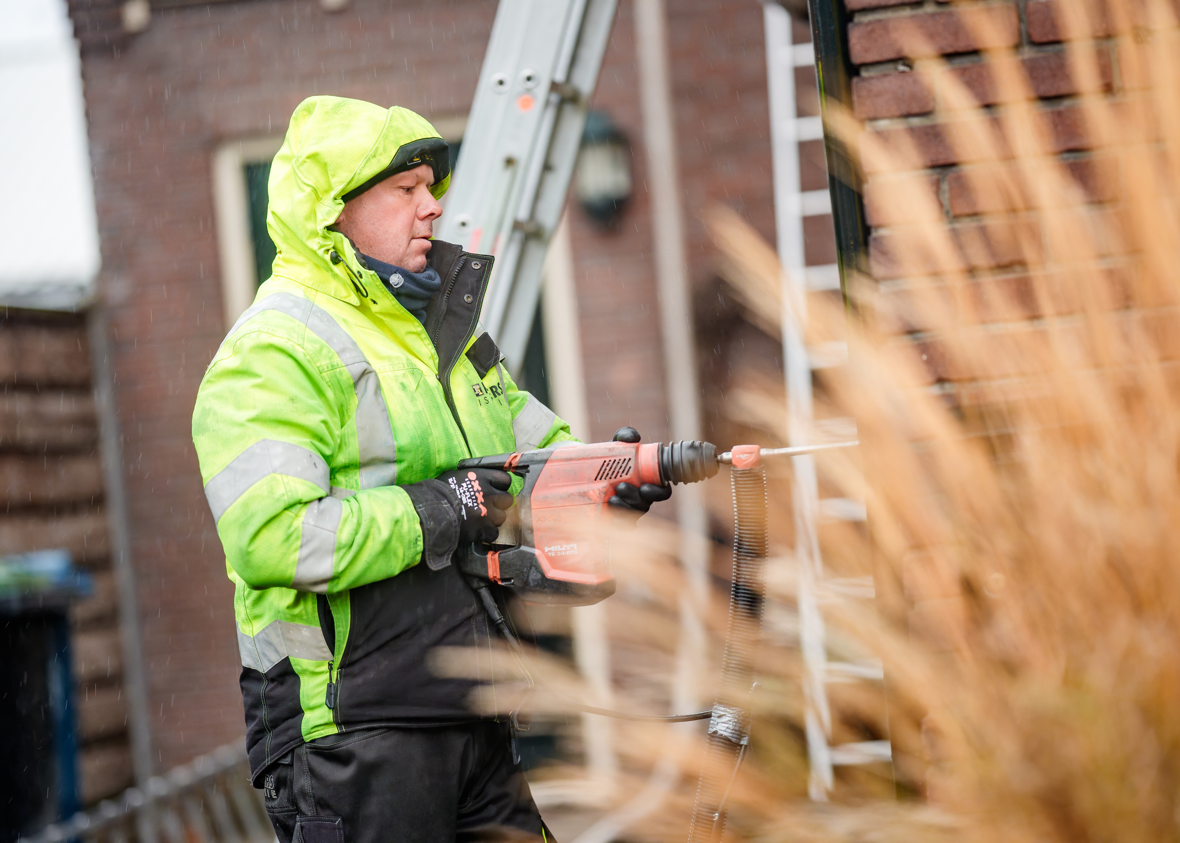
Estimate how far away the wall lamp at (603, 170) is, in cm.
944.9
